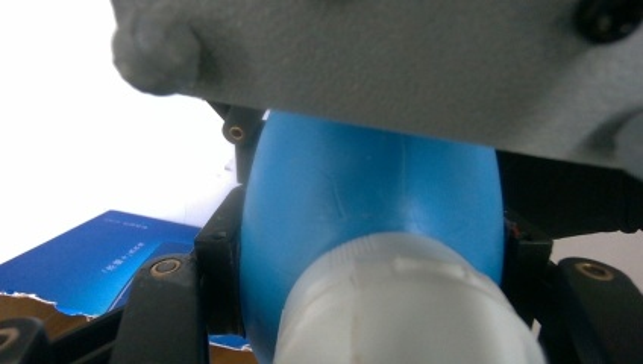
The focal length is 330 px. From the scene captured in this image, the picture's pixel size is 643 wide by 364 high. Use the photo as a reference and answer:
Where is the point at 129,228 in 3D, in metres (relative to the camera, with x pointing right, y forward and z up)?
(-0.203, 0.345, -0.048)

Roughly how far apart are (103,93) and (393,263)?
0.388 meters

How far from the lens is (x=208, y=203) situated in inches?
14.63

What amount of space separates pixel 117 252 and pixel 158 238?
0.137 ft

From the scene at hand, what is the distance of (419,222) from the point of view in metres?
0.066

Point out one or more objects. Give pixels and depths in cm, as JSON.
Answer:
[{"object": "white cap", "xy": [402, 302], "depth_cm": 4.9}]

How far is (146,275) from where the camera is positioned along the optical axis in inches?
2.70

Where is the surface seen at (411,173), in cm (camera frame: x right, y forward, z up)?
(1.8, 6.7, 0.2)

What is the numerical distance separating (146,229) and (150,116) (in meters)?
0.121

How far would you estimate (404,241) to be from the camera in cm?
6.1

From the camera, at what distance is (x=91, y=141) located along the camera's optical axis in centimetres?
35.6

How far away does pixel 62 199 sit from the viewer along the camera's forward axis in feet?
1.231

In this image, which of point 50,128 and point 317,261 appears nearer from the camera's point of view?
point 317,261

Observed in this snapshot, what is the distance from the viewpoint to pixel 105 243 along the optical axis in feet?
1.011

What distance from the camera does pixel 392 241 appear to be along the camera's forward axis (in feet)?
0.199

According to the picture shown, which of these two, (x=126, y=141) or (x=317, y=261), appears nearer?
(x=317, y=261)

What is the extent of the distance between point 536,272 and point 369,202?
0.144ft

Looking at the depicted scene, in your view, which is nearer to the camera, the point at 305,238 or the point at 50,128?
the point at 305,238
